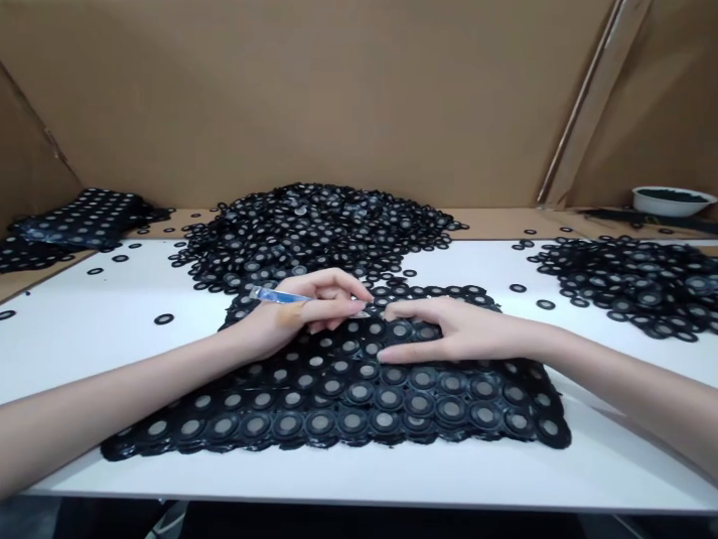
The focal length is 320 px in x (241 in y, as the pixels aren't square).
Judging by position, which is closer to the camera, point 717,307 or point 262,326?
point 262,326

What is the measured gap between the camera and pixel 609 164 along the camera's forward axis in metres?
0.572

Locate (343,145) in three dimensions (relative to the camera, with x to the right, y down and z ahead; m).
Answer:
(-0.031, -0.323, 0.599)

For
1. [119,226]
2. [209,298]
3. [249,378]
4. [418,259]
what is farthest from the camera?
[119,226]

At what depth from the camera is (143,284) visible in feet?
1.367

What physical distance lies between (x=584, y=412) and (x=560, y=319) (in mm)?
126

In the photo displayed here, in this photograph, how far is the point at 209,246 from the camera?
0.478 m

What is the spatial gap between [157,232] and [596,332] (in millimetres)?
670

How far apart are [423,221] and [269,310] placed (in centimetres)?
36.6

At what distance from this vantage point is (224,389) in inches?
10.09

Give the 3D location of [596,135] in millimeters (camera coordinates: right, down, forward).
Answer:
(409, -306, 522)

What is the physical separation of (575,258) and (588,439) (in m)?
0.292

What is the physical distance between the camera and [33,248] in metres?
0.492

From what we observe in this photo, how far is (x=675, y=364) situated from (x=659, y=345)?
0.027 metres

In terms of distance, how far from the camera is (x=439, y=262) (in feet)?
1.478

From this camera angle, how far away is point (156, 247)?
515 millimetres

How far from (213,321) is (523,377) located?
1.000 ft

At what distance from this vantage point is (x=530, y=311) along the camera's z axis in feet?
1.144

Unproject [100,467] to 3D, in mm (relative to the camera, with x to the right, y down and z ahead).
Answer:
(-171, 172, 219)

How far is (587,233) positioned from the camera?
20.40 inches

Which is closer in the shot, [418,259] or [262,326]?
[262,326]

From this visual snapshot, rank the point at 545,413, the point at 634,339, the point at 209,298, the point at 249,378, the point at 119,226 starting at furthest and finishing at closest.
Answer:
the point at 119,226, the point at 209,298, the point at 634,339, the point at 249,378, the point at 545,413

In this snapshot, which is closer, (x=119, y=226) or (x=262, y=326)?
(x=262, y=326)
